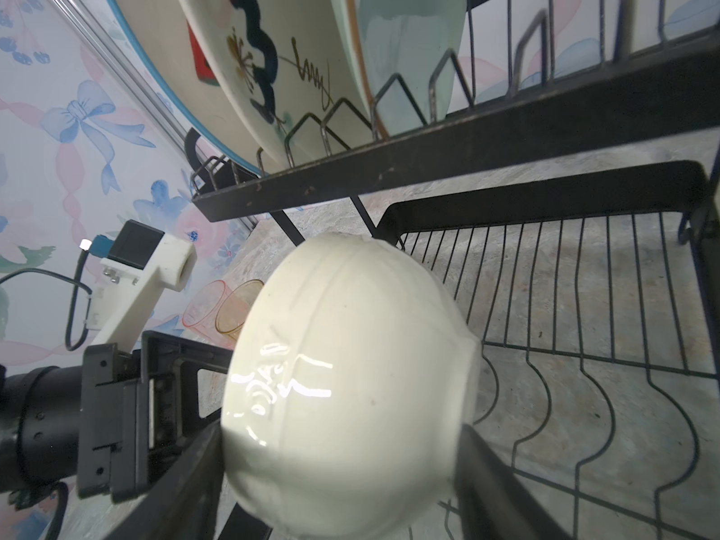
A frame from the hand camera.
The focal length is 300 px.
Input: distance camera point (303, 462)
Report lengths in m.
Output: 0.078 metres
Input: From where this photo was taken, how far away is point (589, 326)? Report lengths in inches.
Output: 10.9 inches
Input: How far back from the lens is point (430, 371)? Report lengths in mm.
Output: 88 millimetres
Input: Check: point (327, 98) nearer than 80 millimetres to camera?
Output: No
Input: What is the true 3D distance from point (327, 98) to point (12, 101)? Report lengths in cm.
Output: 67.0 centimetres
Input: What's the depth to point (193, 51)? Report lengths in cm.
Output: 13.4 centimetres
